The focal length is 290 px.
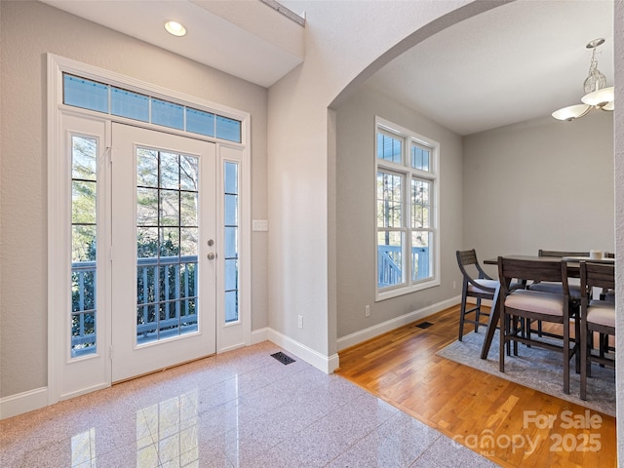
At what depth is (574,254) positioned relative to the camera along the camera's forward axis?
3076mm

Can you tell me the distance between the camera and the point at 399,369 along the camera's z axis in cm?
244

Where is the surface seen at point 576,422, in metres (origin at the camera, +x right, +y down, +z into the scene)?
(1.62, 1.16, 1.75)

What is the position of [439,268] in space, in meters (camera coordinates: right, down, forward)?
(1.87, 0.51, 4.20)

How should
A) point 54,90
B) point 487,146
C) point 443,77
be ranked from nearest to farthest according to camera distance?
1. point 54,90
2. point 443,77
3. point 487,146

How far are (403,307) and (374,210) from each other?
4.27 feet

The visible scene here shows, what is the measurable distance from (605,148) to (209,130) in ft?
15.5

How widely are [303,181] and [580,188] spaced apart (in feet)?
12.4

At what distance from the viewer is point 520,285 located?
10.5ft

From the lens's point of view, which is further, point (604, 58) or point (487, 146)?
point (487, 146)

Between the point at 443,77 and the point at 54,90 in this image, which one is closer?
the point at 54,90

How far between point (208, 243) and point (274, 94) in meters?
1.67

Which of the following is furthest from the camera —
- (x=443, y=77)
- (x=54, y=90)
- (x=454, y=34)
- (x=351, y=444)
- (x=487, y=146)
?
(x=487, y=146)

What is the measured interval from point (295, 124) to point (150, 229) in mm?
1579

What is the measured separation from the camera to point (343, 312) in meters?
2.89

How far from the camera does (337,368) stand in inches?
96.2

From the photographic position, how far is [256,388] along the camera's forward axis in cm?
212

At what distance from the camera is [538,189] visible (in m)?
4.05

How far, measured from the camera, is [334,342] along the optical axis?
95.8 inches

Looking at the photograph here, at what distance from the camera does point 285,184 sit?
281 centimetres

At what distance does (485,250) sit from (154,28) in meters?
4.94

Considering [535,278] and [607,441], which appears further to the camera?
[535,278]

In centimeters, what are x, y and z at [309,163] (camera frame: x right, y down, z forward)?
(-2, -63, 254)
